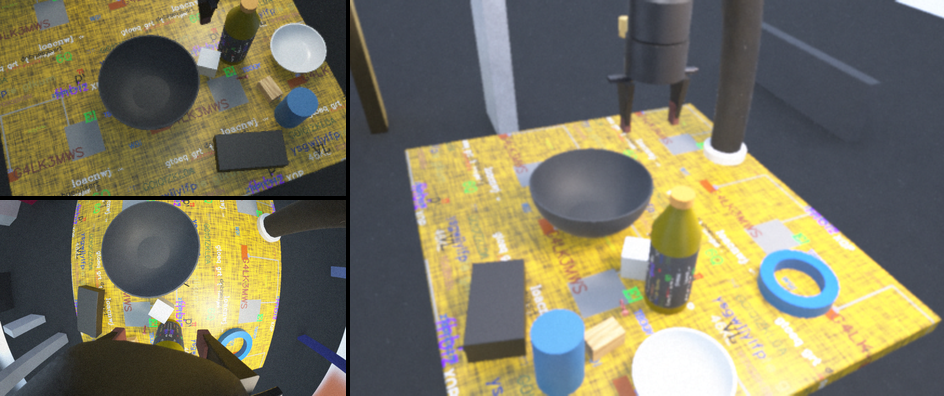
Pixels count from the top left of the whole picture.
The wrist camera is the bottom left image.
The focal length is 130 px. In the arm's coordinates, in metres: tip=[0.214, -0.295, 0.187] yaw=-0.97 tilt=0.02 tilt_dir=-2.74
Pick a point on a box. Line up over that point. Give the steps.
Box: at (90, 310)
Spot straight below the gripper: (169, 293)
Offset right in the picture ~ -0.207 m
Offset up in the picture ~ -0.039 m
Picture right, in the arm's axes = (cos(yaw), sin(yaw)) = (cos(-0.97), sin(-0.97)) = (0.565, -0.825)
Picture up, in the arm's axes = (-sin(yaw), cos(yaw)) = (0.825, 0.565)
Move = offset right * picture right + offset up * picture up = -0.207 * (0.565, -0.825) + (-0.039) * (0.825, 0.565) = (-0.149, 0.149) m
Target = tip + move = (0.214, -0.295) + (-0.149, 0.149) = (0.065, -0.146) m
Length of the move = sqrt((-0.149)**2 + 0.149**2) = 0.211 m
Lined up before moving (within 0.02 m)? 0.211 >= 0.02, so no
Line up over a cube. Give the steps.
Cube: at (162, 309)
Spot straight below the gripper: (169, 293)
Offset right in the picture ~ -0.015 m
Offset up in the picture ~ -0.030 m
Picture right, in the arm's axes = (cos(yaw), sin(yaw)) = (cos(-0.97), sin(-0.97)) = (0.565, -0.825)
Picture up, in the arm's axes = (-sin(yaw), cos(yaw)) = (0.825, 0.565)
Move = offset right * picture right + offset up * picture up = -0.015 * (0.565, -0.825) + (-0.030) * (0.825, 0.565) = (-0.033, -0.005) m
Target = tip + move = (0.214, -0.295) + (-0.033, -0.005) = (0.181, -0.300) m
Length of the move = sqrt((-0.033)**2 + (-0.005)**2) = 0.033 m
Lined up before moving (within 0.02 m)? 0.033 >= 0.02, so no
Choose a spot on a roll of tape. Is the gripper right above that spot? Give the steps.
Roll of tape: at (236, 334)
Spot straight below the gripper: (169, 293)
Offset right in the picture ~ 0.184 m
Offset up in the picture ~ -0.107 m
Picture right, in the arm's axes = (cos(yaw), sin(yaw)) = (cos(-0.97), sin(-0.97)) = (0.565, -0.825)
Picture up, in the arm's axes = (-sin(yaw), cos(yaw)) = (0.825, 0.565)
Move = offset right * picture right + offset up * picture up = 0.184 * (0.565, -0.825) + (-0.107) * (0.825, 0.565) = (0.016, -0.212) m
Target = tip + move = (0.214, -0.295) + (0.016, -0.212) = (0.230, -0.507) m
Length of the move = sqrt(0.016**2 + (-0.212)**2) = 0.213 m
Lined up (within 0.02 m)? 0.213 >= 0.02, so no
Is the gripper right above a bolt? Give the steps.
Bolt: at (144, 330)
Spot straight below the gripper: (169, 293)
Offset right in the picture ~ -0.066 m
Offset up in the picture ~ -0.099 m
Picture right, in the arm's axes = (cos(yaw), sin(yaw)) = (cos(-0.97), sin(-0.97)) = (0.565, -0.825)
Picture up, in the arm's axes = (-sin(yaw), cos(yaw)) = (0.825, 0.565)
Move = offset right * picture right + offset up * picture up = -0.066 * (0.565, -0.825) + (-0.099) * (0.825, 0.565) = (-0.119, -0.001) m
Target = tip + move = (0.214, -0.295) + (-0.119, -0.001) = (0.095, -0.296) m
Length of the move = sqrt((-0.119)**2 + (-0.001)**2) = 0.119 m
Lined up (within 0.02 m)? 0.119 >= 0.02, so no
